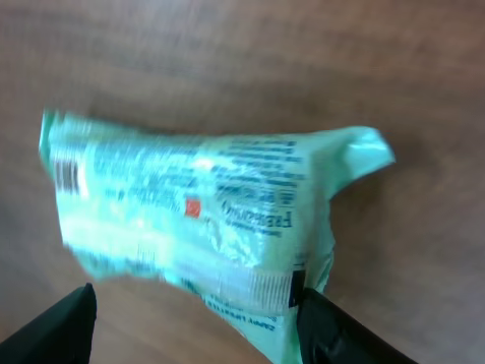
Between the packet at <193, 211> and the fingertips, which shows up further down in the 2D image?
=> The fingertips.
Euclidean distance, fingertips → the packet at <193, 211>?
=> Roughly 2.6 cm.
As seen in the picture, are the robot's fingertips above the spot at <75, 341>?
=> Yes.
